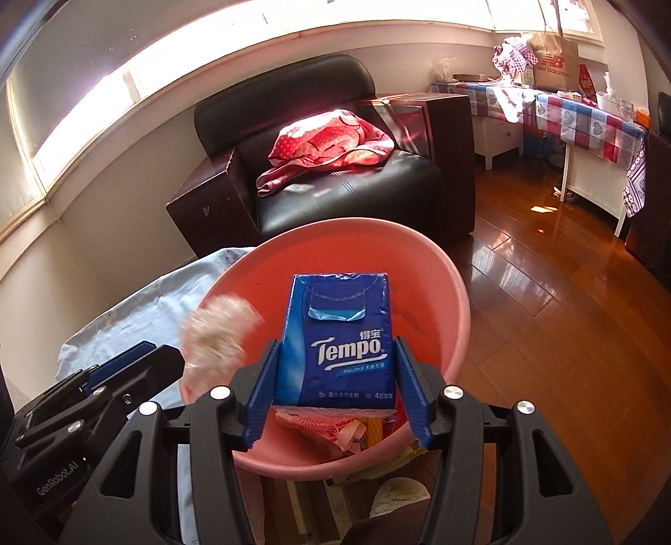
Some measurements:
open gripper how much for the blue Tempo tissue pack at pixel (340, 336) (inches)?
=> Measured across, the blue Tempo tissue pack at pixel (340, 336) comes to 2 inches.
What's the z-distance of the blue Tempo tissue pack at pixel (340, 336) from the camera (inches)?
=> In this image, the depth of the blue Tempo tissue pack at pixel (340, 336) is roughly 4 inches.
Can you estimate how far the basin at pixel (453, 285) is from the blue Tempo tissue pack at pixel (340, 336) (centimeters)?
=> Straight-line distance, the blue Tempo tissue pack at pixel (340, 336) to the basin at pixel (453, 285): 9 centimeters.
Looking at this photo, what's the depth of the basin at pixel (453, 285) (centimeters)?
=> In this image, the depth of the basin at pixel (453, 285) is roughly 15 centimeters.
